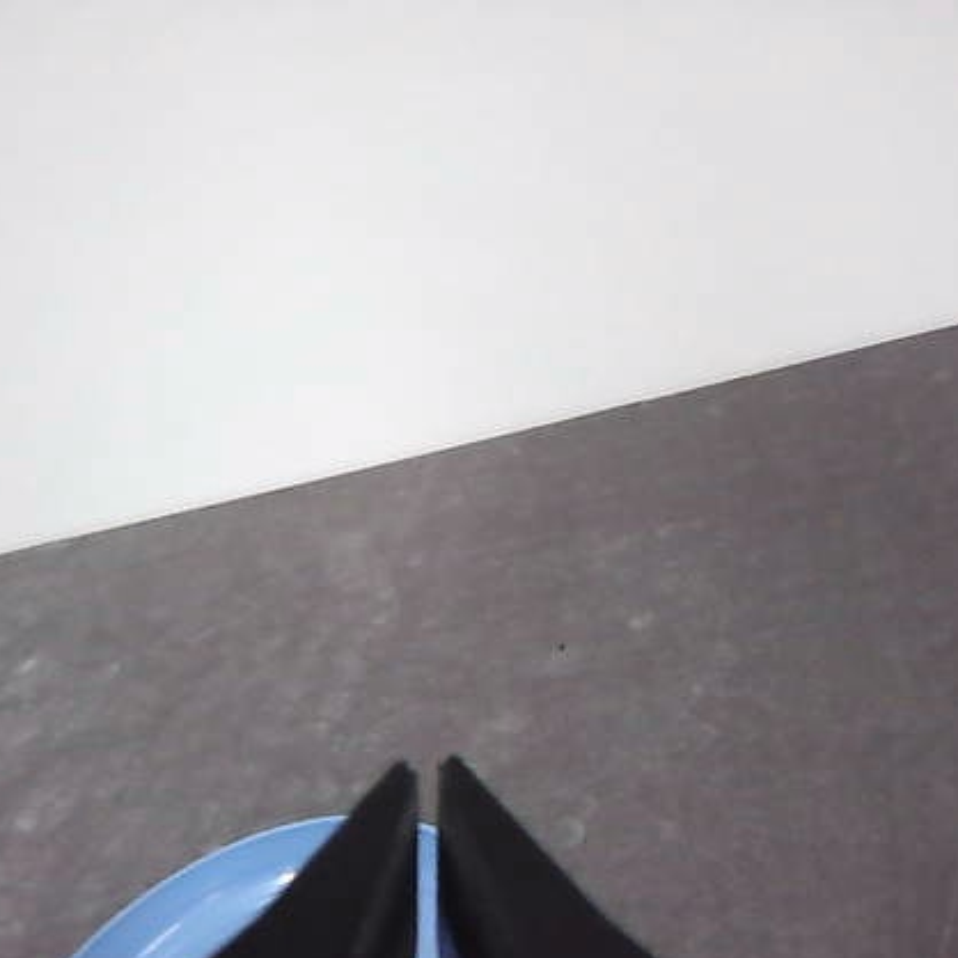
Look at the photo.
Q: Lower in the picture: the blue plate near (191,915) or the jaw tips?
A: the blue plate near (191,915)
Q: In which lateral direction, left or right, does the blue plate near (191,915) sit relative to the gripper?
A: left
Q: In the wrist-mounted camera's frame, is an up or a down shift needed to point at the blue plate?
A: down
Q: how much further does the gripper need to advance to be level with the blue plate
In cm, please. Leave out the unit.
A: 22.7
